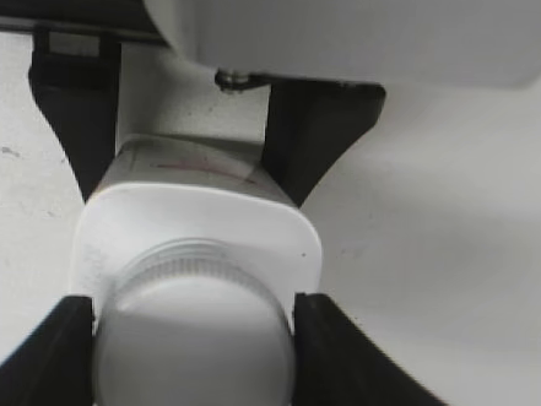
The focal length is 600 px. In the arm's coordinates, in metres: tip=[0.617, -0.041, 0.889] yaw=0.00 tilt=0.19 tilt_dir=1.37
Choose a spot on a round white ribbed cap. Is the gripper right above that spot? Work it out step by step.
Round white ribbed cap: pixel (193, 360)
Spot straight below the gripper: (196, 343)
Offset right in the image ≈ -0.001 m
Offset up in the image ≈ 0.002 m
Image right, in the arm's axes = (cos(yaw), sin(yaw)) = (cos(0.00), sin(0.00)) = (1.000, 0.000)
Image up, in the arm's axes = (-sin(yaw), cos(yaw)) = (0.000, 1.000)
Move = offset right × image right + offset up × image up = -0.001 × (1.000, 0.000) + 0.002 × (0.000, 1.000) = (-0.001, 0.002) m
Target = tip + move = (0.617, -0.041) + (-0.001, 0.002) = (0.616, -0.039) m
Length of the move = √((-0.001)² + 0.002²) = 0.002 m
Lined up (within 0.02 m)? 0.002 < 0.02, so yes
